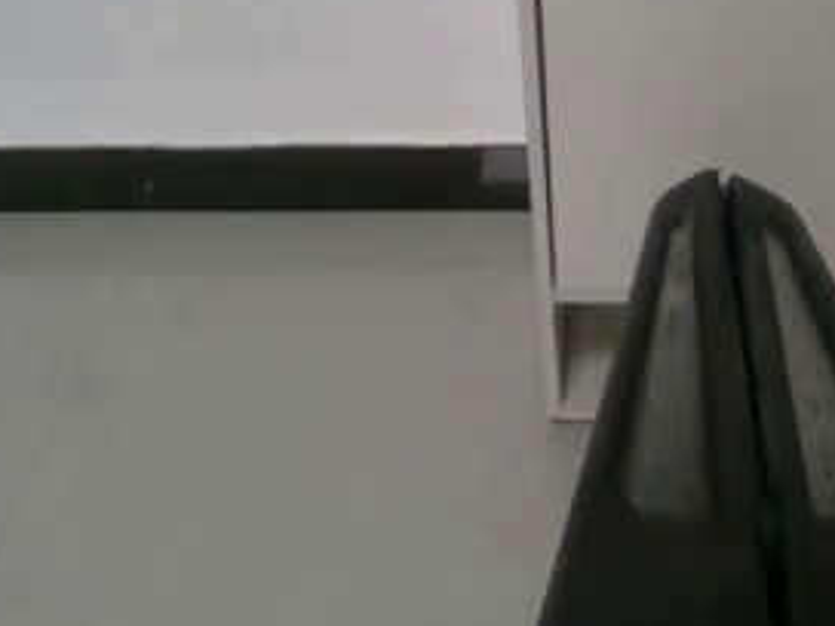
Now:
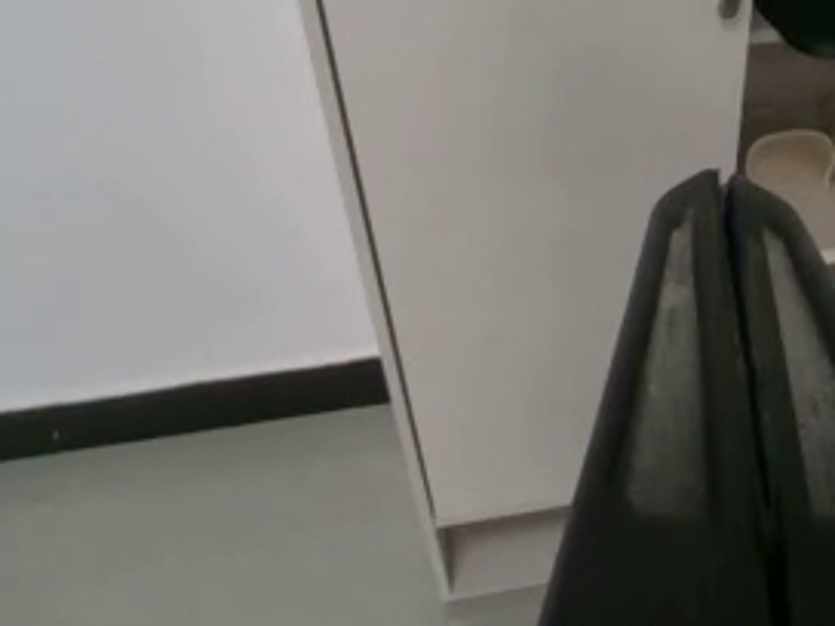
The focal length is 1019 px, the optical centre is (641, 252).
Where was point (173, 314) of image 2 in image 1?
[289, 49]
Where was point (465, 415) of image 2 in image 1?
[616, 116]
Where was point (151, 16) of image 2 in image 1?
out of view
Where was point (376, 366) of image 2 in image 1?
[509, 158]
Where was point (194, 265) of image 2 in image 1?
out of view
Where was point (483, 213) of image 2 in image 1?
out of view
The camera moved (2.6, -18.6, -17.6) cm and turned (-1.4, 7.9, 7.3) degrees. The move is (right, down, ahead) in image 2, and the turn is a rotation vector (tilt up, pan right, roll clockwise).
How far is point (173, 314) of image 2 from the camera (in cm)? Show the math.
Match in image 1: (289, 49)
Lens distortion: small
Without the rotation = (289, 49) rotated by (1.4, -7.9, -7.3) degrees = (94, 68)
Shift in y = 68 - 314 = -246 px
Pixels from centre = 68 - 252 = -184 px
Depth = (focal length × move down - pixels from centre × move ahead) / shift = (1019 × (-18.6) - (-184) × (-17.6)) / (-246) = (-18953.4 - 3238.4) / (-246) = -22191.8 / (-246) = 90.2 cm
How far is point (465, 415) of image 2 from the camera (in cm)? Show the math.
Match in image 1: (616, 116)
Lens distortion: small
Without the rotation = (616, 116) rotated by (1.4, -7.9, -7.3) degrees = (455, 102)
Shift in y = 102 - 415 = -313 px
Pixels from centre = 102 - 252 = -150 px
Depth = (focal length × move down - pixels from centre × move ahead) / shift = (1019 × (-18.6) - (-150) × (-17.6)) / (-313) = (-18953.4 - 2640) / (-313) = -21593.4 / (-313) = 69.0 cm
